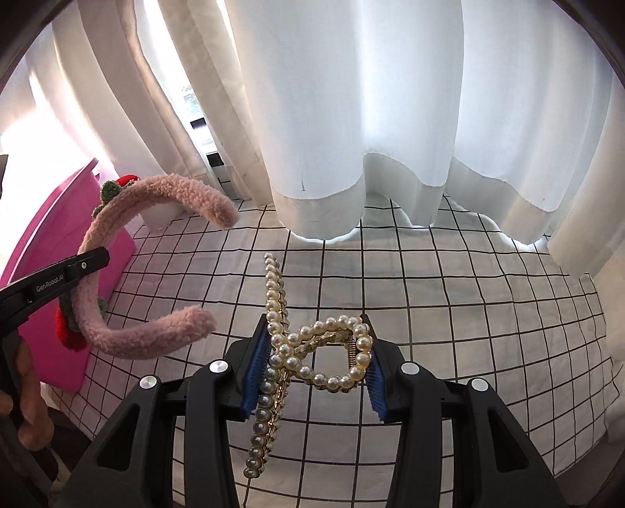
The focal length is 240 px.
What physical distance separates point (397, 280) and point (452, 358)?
0.352 feet

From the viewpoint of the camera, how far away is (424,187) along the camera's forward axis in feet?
0.823

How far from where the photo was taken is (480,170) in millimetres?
245

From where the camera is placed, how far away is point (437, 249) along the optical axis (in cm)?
27.9

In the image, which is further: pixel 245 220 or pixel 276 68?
pixel 245 220

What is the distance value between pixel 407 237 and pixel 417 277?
0.061 meters

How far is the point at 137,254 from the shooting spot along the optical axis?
35.2cm

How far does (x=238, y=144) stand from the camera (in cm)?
27.6

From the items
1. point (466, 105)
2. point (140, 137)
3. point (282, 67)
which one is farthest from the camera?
point (140, 137)

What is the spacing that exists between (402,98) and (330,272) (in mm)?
212

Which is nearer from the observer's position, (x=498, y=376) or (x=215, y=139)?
(x=498, y=376)

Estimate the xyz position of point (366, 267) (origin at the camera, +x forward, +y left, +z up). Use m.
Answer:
(0.277, -0.062, 0.000)

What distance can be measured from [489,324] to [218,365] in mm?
267

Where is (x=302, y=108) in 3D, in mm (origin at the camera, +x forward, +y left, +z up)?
(174, 9, 136)

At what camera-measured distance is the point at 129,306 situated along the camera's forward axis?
0.943ft

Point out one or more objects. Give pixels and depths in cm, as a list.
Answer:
- black grid [469,305]: 22.9 cm

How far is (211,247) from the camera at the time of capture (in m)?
0.329

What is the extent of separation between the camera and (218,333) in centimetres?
25.0
